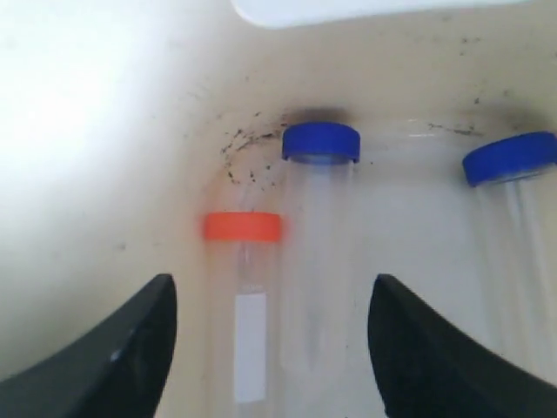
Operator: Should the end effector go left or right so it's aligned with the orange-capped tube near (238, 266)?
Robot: Left
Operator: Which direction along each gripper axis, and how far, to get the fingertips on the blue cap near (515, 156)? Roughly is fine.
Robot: Right: 10 centimetres; up: 3 centimetres; forward: 6 centimetres
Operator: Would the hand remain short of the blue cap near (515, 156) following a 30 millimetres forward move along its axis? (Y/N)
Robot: Y
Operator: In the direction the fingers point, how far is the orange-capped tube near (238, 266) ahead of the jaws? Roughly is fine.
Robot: 8 centimetres
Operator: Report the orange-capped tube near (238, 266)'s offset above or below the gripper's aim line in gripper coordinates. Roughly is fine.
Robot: Down: 3 centimetres
